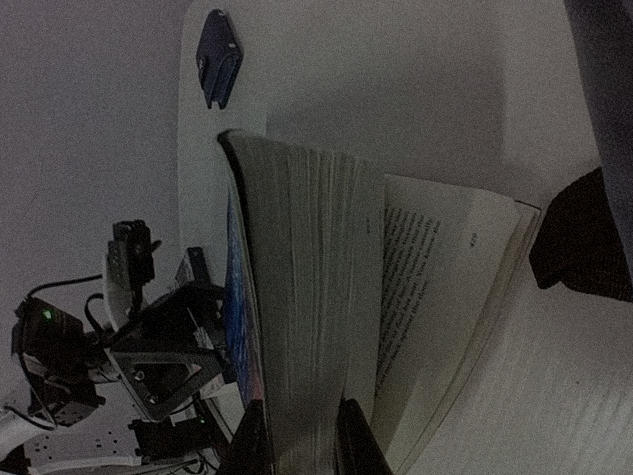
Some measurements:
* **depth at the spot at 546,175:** 9.9 centimetres
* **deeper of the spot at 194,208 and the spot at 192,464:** the spot at 192,464
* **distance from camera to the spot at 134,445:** 44.1 centimetres
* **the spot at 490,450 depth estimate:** 12.1 centimetres
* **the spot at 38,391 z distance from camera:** 23.6 centimetres
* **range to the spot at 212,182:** 40.6 centimetres
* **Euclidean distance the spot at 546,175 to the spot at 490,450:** 11.8 centimetres
